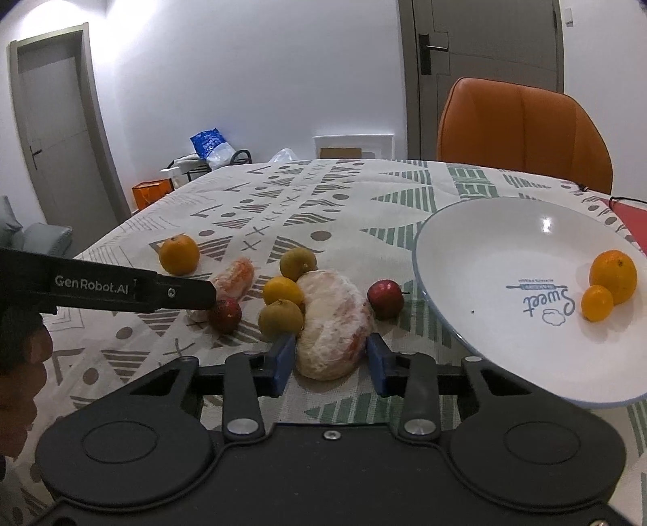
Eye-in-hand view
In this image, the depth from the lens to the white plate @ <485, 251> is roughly 219 mm.
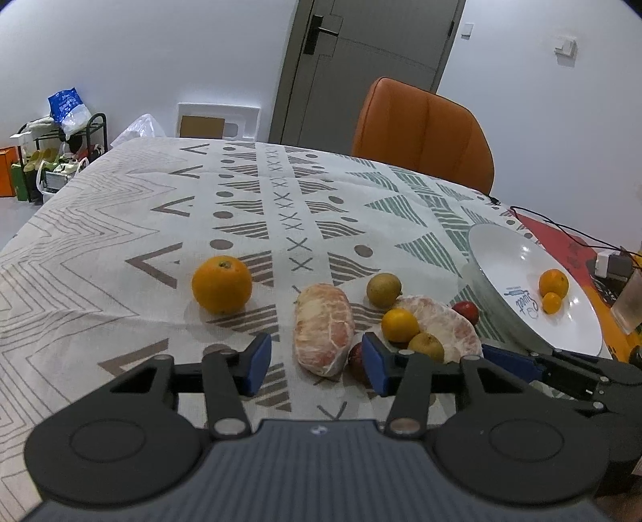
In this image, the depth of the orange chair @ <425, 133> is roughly 731 mm.
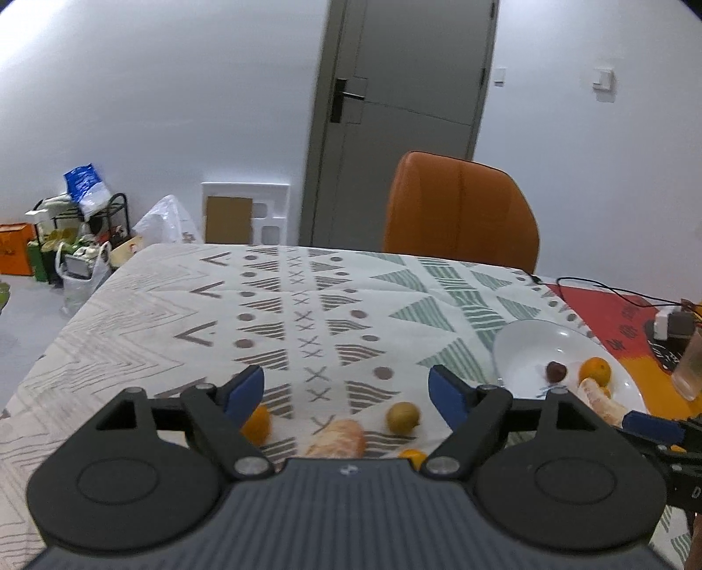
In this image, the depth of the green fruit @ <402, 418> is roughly 233 mm.
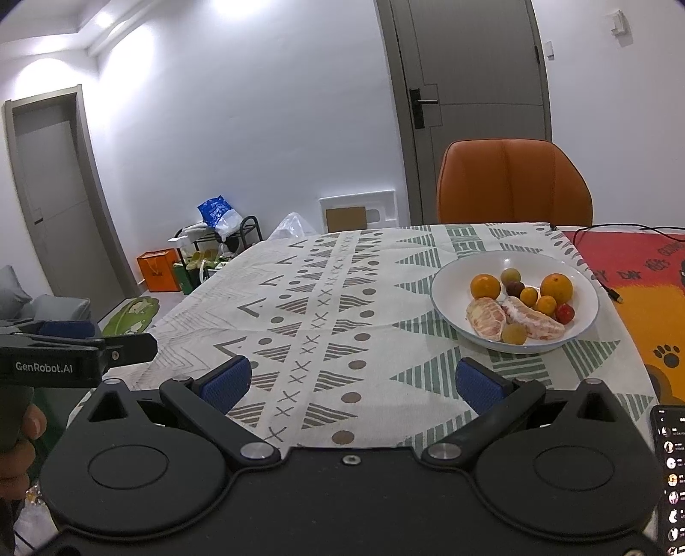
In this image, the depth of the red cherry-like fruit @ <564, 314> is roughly 298 mm.
